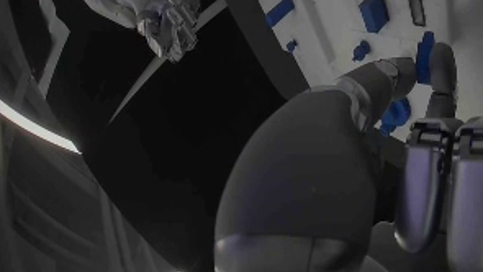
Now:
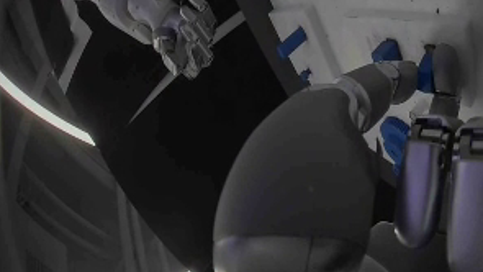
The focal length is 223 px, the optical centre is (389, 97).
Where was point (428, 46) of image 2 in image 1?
out of view
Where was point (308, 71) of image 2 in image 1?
[294, 42]
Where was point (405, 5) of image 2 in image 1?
out of view
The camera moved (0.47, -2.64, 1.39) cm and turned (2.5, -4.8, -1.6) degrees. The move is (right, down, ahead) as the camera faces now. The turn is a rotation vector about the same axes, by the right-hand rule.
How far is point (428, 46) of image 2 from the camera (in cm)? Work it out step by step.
In image 1: out of view, so can't triangulate
Depth by eye ~ 14.0 cm
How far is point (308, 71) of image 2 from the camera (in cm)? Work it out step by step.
In image 1: (294, 42)
Lens distortion: too large to triangulate
Depth by eye ~ 32.0 cm
